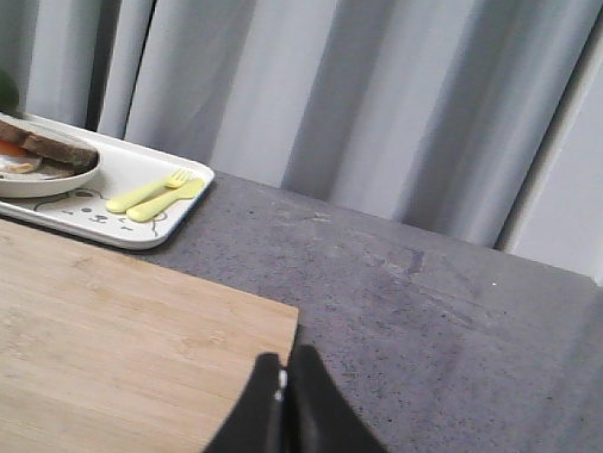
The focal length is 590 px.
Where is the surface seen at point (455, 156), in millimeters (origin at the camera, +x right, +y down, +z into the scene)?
(206, -93, 796)

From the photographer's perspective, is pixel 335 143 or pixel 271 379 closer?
pixel 271 379

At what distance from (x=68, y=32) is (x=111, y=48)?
2.16 inches

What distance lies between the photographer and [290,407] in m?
0.091

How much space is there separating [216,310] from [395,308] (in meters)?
0.196

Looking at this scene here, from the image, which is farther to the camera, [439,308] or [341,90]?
[341,90]

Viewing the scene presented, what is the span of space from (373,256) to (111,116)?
40.6 cm

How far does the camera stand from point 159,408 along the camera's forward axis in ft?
1.074

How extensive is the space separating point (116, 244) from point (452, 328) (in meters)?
0.318

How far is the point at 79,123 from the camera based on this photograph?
80.7cm

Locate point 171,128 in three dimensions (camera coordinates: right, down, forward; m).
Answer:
(-0.181, -0.136, 0.809)

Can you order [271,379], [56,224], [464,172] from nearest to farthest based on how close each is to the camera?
[271,379] < [56,224] < [464,172]

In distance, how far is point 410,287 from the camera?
0.613m

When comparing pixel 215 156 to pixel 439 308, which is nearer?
pixel 439 308

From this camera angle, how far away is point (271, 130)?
791mm

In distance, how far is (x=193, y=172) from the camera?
0.734 metres

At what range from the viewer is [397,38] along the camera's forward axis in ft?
2.433

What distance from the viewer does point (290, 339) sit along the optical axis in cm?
43.0

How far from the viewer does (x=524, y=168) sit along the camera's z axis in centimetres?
77.7

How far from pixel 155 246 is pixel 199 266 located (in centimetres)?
4.5

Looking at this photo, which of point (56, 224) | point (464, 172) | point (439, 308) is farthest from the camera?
point (464, 172)

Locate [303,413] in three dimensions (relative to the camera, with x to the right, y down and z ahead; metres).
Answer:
(0.000, 0.028, 0.087)

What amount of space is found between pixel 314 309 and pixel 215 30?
433mm
